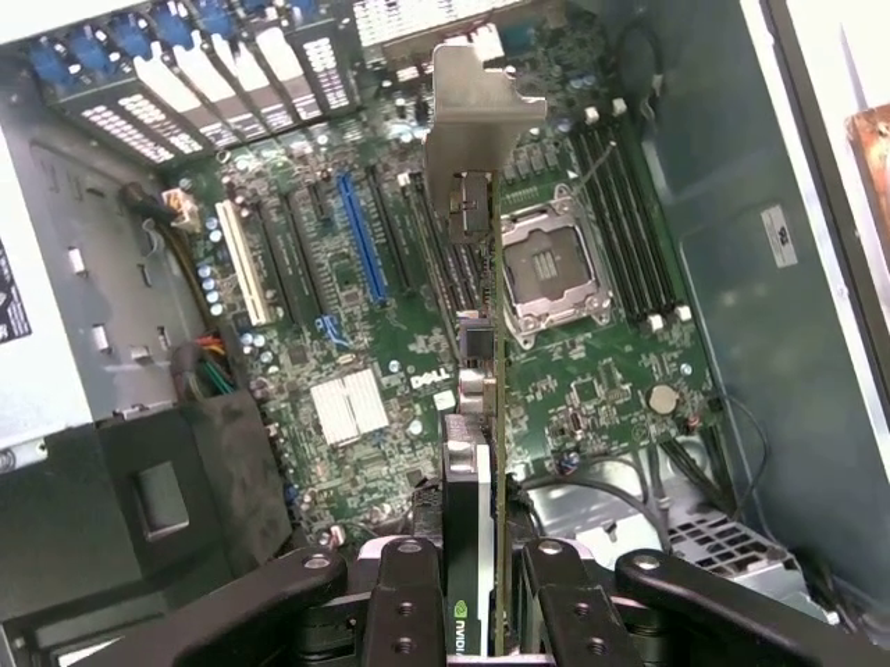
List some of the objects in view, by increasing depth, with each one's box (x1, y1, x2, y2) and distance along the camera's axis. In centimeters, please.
1. blue expansion slot: [337, 174, 387, 303], 37.3 cm
2. black memory slot: [366, 165, 413, 290], 37.4 cm
3. black cable: [523, 477, 672, 553], 37.4 cm
4. black memory slot: [252, 203, 300, 325], 37.6 cm
5. black memory slot: [280, 190, 330, 321], 37.8 cm
6. black memory slot: [410, 174, 474, 310], 37.9 cm
7. green computer motherboard: [175, 14, 712, 541], 37.9 cm
8. silver cpu socket: [502, 197, 612, 349], 38.0 cm
9. black memory slot: [610, 129, 677, 311], 38.1 cm
10. black memory slot: [576, 133, 645, 321], 38.1 cm
11. black memory slot: [592, 129, 666, 313], 38.1 cm
12. black memory slot: [587, 132, 654, 315], 38.1 cm
13. black cable: [699, 425, 737, 514], 39.8 cm
14. black cable: [647, 443, 668, 503], 39.9 cm

